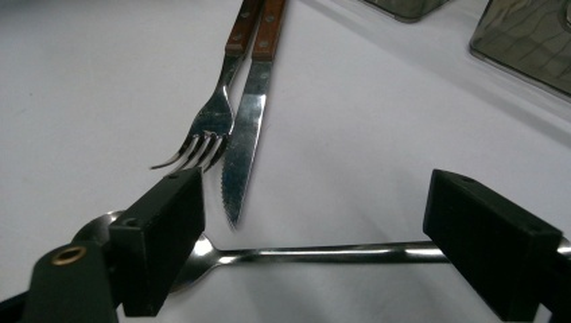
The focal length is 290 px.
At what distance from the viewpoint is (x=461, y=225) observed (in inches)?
3.01

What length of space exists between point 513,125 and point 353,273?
11.2 centimetres

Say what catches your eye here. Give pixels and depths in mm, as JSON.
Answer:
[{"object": "shiny steel spoon", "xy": [323, 255], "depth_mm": 115}, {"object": "wood-handled fork", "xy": [220, 115], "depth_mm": 159}]

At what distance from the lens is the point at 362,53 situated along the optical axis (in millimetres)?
185

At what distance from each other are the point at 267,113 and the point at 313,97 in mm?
28

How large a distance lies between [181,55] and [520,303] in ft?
0.689

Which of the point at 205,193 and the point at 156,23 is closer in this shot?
the point at 205,193

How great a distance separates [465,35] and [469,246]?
6.65 inches

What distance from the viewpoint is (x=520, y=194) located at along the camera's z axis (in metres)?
0.123

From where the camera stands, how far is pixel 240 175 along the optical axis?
5.37 inches

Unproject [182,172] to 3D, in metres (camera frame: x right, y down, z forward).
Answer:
(-0.031, 0.003, 0.089)

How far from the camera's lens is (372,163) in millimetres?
138

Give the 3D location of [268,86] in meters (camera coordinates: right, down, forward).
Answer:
(-0.010, -0.044, 0.171)

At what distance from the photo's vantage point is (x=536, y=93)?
0.509 ft

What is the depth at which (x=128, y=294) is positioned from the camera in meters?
0.063

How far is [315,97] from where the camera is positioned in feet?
0.544

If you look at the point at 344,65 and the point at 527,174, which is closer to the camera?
the point at 527,174

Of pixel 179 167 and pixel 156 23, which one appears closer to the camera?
pixel 179 167
